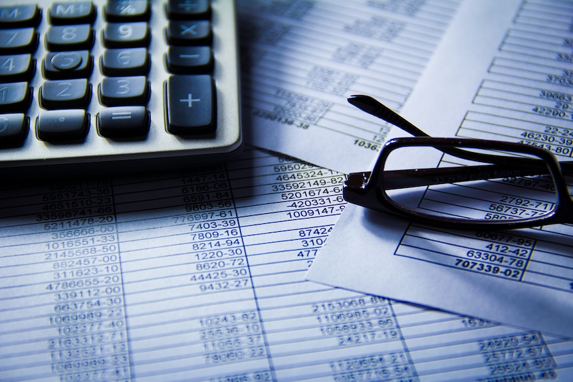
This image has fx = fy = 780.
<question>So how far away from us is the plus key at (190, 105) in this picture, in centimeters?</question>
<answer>around 22.8 centimeters</answer>
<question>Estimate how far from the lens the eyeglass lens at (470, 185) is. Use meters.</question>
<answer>around 0.222 meters</answer>
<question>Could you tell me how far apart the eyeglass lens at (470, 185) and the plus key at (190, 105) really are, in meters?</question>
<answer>around 0.084 meters</answer>
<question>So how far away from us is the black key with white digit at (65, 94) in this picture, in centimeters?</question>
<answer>around 22.8 centimeters</answer>
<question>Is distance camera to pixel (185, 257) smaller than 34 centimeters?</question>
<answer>yes</answer>
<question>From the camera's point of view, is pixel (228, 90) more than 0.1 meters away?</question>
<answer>yes</answer>
